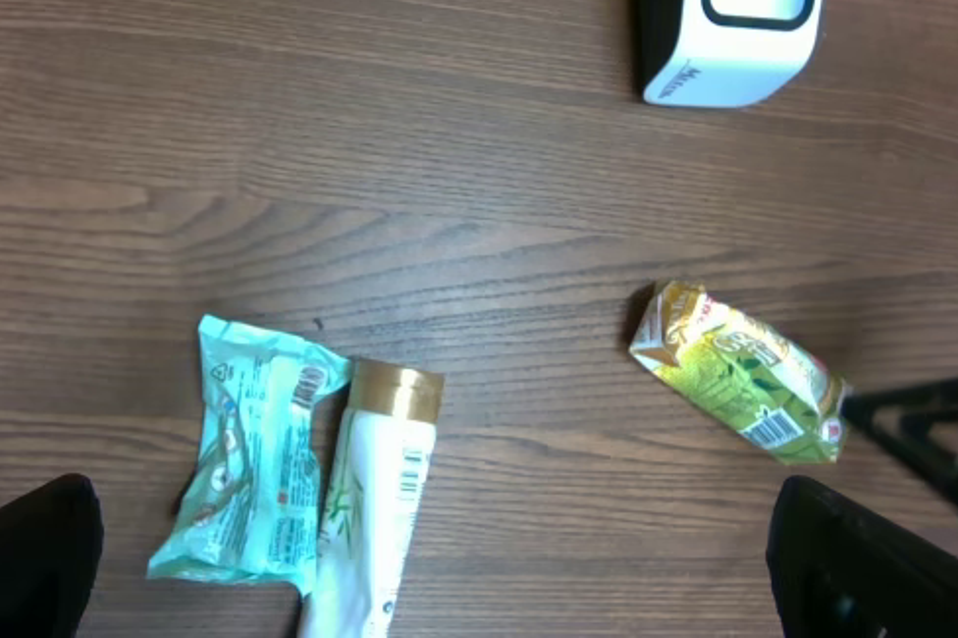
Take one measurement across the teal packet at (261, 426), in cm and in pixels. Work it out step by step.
Physical size ≈ 12.3 cm
Endpoints: (229, 582), (281, 335)
Size in the image = √((281 - 229)² + (582 - 335)²) = 252 px
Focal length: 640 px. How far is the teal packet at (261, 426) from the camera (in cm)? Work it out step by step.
Distance = focal length × physical size / size in the image = 640 × 12.3 / 252 = 31.2 cm
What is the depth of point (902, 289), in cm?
43.4
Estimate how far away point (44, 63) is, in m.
0.340
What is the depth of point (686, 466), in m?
0.389
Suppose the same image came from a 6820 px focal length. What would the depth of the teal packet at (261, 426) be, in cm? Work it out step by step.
Distance = focal length × physical size / size in the image = 6820 × 12.3 / 252 = 332.9 cm
